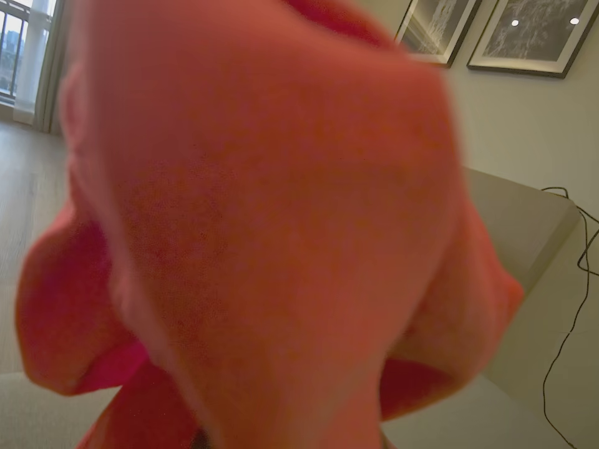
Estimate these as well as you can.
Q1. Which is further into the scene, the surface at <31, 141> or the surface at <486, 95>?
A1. the surface at <31, 141>

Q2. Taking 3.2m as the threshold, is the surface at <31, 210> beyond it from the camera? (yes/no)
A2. no

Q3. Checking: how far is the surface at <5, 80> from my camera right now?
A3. 2.47m

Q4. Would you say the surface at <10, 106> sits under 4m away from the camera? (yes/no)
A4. yes

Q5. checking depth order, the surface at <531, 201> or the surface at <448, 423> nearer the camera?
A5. the surface at <448, 423>

